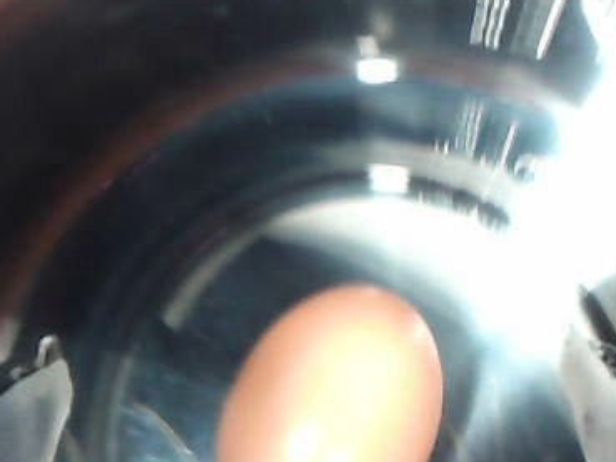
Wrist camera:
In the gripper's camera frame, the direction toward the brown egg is down.
